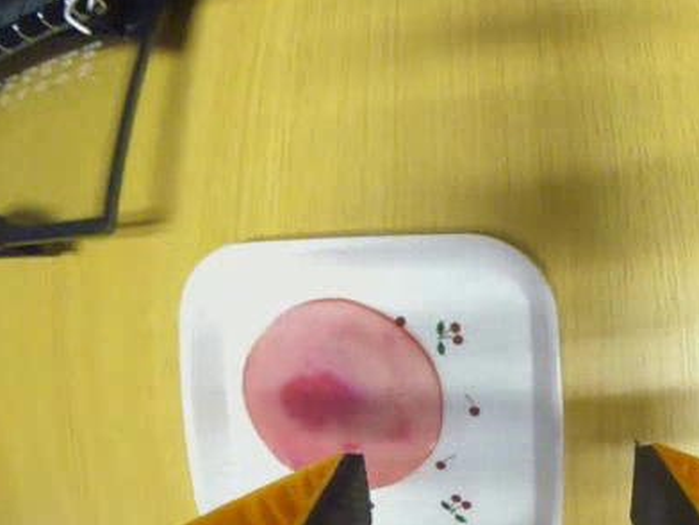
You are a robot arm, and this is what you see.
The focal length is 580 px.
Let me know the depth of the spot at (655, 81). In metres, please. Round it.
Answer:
Its depth is about 0.20 m.
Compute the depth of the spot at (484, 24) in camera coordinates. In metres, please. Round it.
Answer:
0.23 m, roughly.
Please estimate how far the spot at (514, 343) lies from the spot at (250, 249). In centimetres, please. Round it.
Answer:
13 cm
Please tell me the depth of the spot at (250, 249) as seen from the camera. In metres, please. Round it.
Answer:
I'd estimate 0.27 m.
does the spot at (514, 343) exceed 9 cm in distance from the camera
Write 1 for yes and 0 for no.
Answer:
1
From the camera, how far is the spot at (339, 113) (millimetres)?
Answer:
257 mm from the camera.
